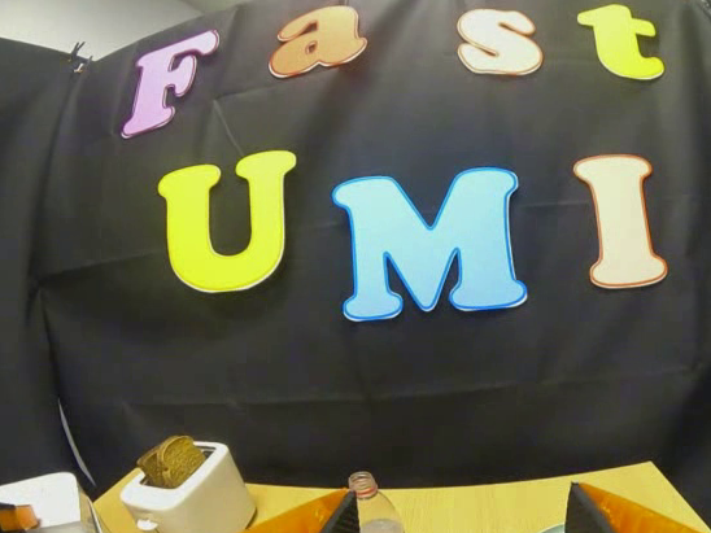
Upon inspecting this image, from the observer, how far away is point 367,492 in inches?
15.62

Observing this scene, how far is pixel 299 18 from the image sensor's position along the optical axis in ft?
2.943

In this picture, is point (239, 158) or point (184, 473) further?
point (239, 158)

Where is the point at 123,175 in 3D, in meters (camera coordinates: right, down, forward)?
(-0.576, -0.263, 0.879)

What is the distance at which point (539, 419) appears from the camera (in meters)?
0.686

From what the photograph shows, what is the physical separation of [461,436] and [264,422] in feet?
1.365

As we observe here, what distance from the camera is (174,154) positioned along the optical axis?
89.6 centimetres

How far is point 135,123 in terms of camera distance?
0.887m

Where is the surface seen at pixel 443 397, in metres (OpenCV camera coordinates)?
(0.160, 0.281, 0.741)

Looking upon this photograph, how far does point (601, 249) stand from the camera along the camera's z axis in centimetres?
69.3

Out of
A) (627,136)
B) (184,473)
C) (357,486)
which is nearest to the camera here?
(357,486)

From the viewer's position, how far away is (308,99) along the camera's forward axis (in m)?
0.854

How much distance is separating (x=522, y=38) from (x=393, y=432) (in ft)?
3.394

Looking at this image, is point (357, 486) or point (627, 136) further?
point (627, 136)

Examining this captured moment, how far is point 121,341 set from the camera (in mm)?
877

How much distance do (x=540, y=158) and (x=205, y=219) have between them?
2.307 feet

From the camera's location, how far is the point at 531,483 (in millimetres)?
588

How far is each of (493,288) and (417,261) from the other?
15.4 cm

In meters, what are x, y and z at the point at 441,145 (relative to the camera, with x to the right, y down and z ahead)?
(0.159, -0.276, 0.790)

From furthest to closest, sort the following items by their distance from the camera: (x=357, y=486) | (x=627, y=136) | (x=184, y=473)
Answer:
(x=627, y=136) > (x=184, y=473) > (x=357, y=486)

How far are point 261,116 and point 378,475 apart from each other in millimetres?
907

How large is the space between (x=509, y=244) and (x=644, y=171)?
346 mm

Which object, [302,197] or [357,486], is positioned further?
[302,197]
